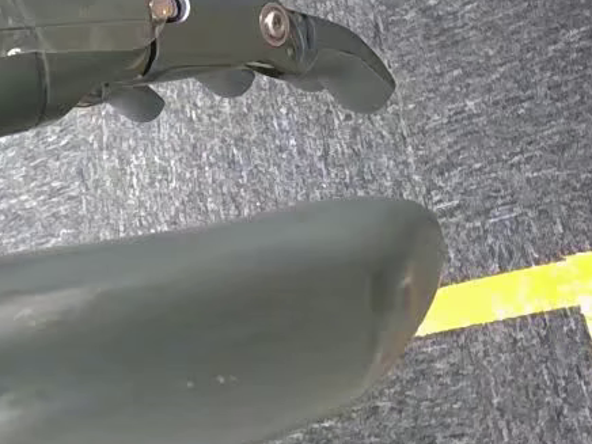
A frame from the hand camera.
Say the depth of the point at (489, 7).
647 millimetres
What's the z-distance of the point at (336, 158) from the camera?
669 millimetres
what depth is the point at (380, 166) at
646 millimetres
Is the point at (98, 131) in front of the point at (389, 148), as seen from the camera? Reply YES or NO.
NO
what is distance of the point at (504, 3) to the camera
641 millimetres
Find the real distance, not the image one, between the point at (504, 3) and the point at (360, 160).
213 millimetres
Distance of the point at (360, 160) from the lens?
657 millimetres
